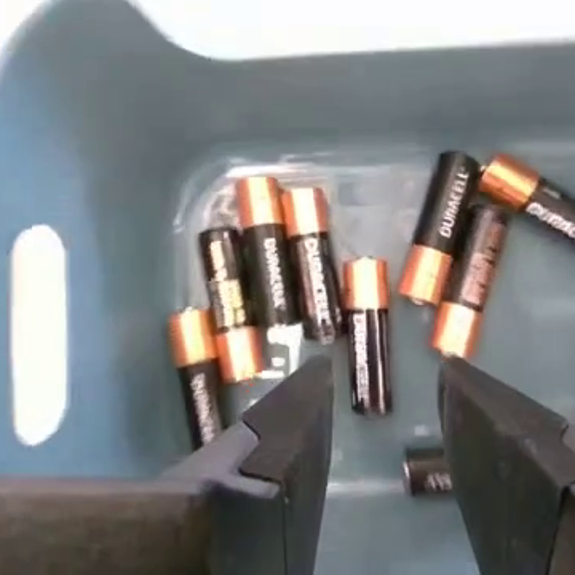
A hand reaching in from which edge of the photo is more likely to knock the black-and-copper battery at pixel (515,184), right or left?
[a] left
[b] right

[b]

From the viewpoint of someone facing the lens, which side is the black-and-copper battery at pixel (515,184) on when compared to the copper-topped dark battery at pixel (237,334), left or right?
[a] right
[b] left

[b]

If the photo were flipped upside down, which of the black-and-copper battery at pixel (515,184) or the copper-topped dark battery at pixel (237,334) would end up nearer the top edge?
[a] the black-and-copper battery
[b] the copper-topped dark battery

[b]

